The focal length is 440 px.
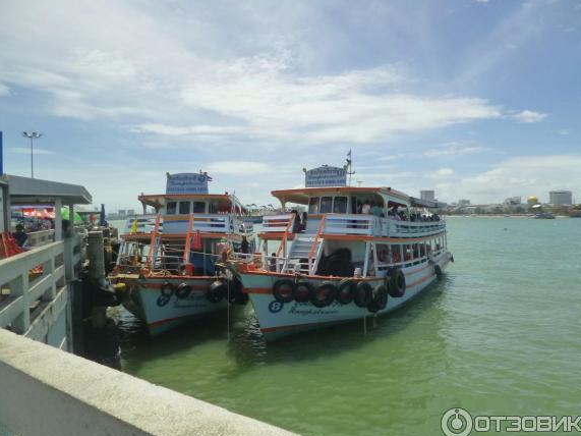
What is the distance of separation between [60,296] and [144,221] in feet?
24.0

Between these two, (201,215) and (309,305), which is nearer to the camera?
(309,305)

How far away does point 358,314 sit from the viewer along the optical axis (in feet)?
44.3

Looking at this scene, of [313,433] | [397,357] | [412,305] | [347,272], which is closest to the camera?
[313,433]

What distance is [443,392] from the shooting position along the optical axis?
9539 mm

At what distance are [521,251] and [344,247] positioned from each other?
34231 millimetres

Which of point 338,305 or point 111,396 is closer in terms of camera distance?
point 111,396

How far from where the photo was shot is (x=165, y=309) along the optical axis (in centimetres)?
1373

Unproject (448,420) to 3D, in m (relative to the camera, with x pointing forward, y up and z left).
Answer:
(8.46, -3.92, -3.06)

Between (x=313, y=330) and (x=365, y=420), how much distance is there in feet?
16.5

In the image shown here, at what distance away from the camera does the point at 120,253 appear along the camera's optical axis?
16189 mm

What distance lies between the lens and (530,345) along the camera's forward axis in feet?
41.1

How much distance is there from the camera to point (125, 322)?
16171mm

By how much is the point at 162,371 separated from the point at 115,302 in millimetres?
2451

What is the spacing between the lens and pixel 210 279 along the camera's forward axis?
14610mm

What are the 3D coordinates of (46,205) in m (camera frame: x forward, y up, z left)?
(20.45, 0.59, 11.47)

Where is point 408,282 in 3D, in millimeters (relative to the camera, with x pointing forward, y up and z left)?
(16962, -2514, -4581)

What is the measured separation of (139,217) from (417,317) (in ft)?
35.7

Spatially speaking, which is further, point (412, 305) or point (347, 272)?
point (412, 305)

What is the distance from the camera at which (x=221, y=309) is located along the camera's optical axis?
51.9 feet

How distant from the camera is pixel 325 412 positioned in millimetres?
8609

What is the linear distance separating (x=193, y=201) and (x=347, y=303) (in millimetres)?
7933

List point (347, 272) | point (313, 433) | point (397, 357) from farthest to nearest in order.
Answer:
1. point (347, 272)
2. point (397, 357)
3. point (313, 433)
